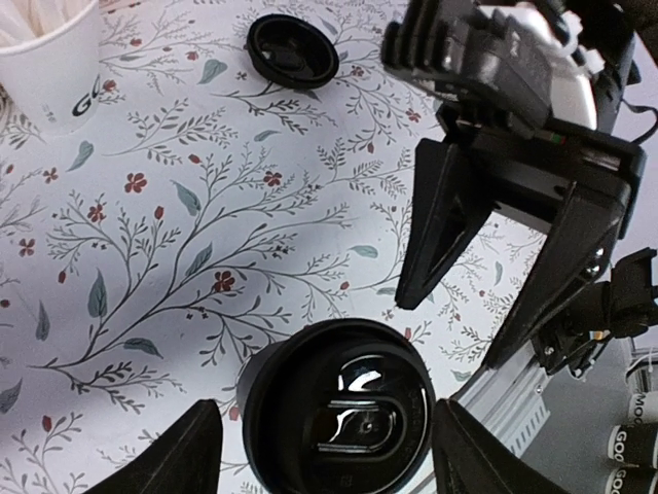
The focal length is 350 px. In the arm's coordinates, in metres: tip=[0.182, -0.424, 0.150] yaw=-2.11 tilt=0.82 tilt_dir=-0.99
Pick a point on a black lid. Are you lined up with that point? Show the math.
Black lid: at (291, 54)
Spot straight below the gripper: (303, 408)
Gap right in the picture ~ 0.027 m (measured in the arm's xy plane; from this camera angle, the point appears left of the landing spot)
Gap up in the picture ~ 0.277 m
Picture right, in the arm's axes = (cos(yaw), sin(yaw)) = (cos(-2.11), sin(-2.11)) = (-0.513, -0.858)
Picture up, in the arm's axes = (-sin(yaw), cos(yaw)) = (0.858, -0.513)
Move = gap right * picture right + gap up * picture up = 0.027 * (-0.513, -0.858) + 0.277 * (0.858, -0.513) = (0.224, -0.165) m
New position = tip + move = (0.182, -0.424) + (0.224, -0.165) = (0.406, -0.589) m
Length of the move = sqrt(0.224**2 + (-0.165)**2) = 0.278 m
Lined up (within 0.02 m)? 0.278 >= 0.02, so no
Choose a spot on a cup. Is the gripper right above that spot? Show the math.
Cup: at (48, 72)
Spot straight below the gripper: (303, 408)
Gap right in the picture ~ -0.141 m
Gap up in the picture ~ 0.157 m
Picture right, in the arm's axes = (cos(yaw), sin(yaw)) = (cos(-2.11), sin(-2.11)) = (-0.513, -0.858)
Picture up, in the arm's axes = (-sin(yaw), cos(yaw)) = (0.858, -0.513)
Move = gap right * picture right + gap up * picture up = -0.141 * (-0.513, -0.858) + 0.157 * (0.858, -0.513) = (0.207, 0.040) m
New position = tip + move = (0.182, -0.424) + (0.207, 0.040) = (0.389, -0.384) m
Length of the move = sqrt(0.207**2 + 0.040**2) = 0.211 m
Lined up (within 0.02 m)? 0.211 >= 0.02, so no
